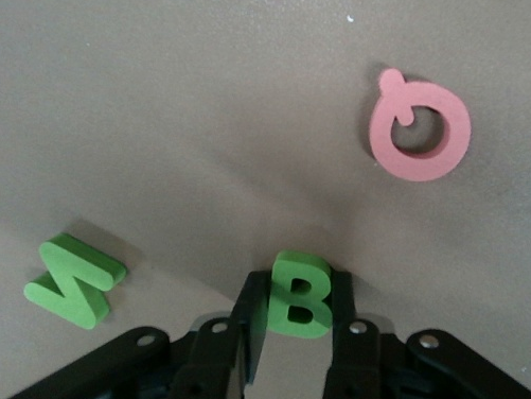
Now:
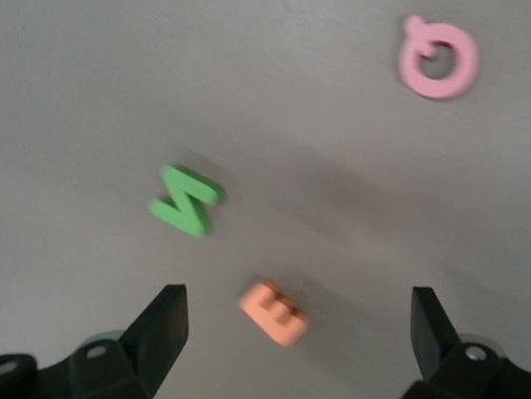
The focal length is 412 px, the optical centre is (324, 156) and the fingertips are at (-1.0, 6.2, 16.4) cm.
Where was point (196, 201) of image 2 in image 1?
[88, 287]
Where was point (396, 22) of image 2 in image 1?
[366, 71]
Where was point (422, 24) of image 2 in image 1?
[400, 82]
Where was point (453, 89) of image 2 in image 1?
[434, 171]
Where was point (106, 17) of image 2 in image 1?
out of view
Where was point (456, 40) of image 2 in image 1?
[442, 106]
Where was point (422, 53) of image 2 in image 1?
[398, 121]
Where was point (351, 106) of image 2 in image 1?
[300, 179]
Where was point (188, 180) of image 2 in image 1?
[77, 263]
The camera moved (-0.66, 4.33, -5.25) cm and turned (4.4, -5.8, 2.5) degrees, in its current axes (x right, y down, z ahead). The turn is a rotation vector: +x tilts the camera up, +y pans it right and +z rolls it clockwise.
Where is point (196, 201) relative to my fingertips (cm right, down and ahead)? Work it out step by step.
Same point in image 1: (88, 287)
Lens distortion: small
Without the rotation = (88, 287) rotated by (-4.4, 5.8, -2.5) degrees = (141, 324)
Disparity in y = 324 - 201 = 123 px
Pixels from centre = 324 - 156 = 168 px
Depth = (focal length * move down - pixels from centre * move ahead) / disparity = (412 * 4.33 - 168 * (-5.25)) / 123 = (1783.96 - (-882)) / 123 = 2665.96 / 123 = 21.7 cm
Right of the camera = (x - centre x) * depth / focal length = (196 - 324) * 21.7 / 412 = -6.7 cm
Down from the camera = (y - centre y) * depth / focal length = (201 - 156) * 21.7 / 412 = 2.4 cm
Offset = (right, down, depth) - fingertips = (-6.7, 2.4, 21.7) - (-1.0, 6.2, 16.4) = (-5.7, -3.8, 5.3) cm
Between the fingers? no
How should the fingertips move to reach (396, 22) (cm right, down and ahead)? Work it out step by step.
Same point in image 1: (366, 71)
Lens distortion: small
Without the rotation = (366, 71) rotated by (-4.4, 5.8, -2.5) degrees = (405, 100)
Disparity in y = 100 - 22 = 78 px
Pixels from centre = 100 - 156 = -56 px
Depth = (focal length * move down - pixels from centre * move ahead) / disparity = (412 * 4.33 - (-56) * (-5.25)) / 78 = (1783.96 - 294) / 78 = 1489.96 / 78 = 19.1 cm
Right of the camera = (x - centre x) * depth / focal length = (396 - 324) * 19.1 / 412 = 3.3 cm
Down from the camera = (y - centre y) * depth / focal length = (22 - 156) * 19.1 / 412 = -6.2 cm
Offset = (right, down, depth) - fingertips = (3.3, -6.2, 19.1) - (-1.0, 6.2, 16.4) = (4.3, -12.4, 2.7) cm
Between the fingers? no
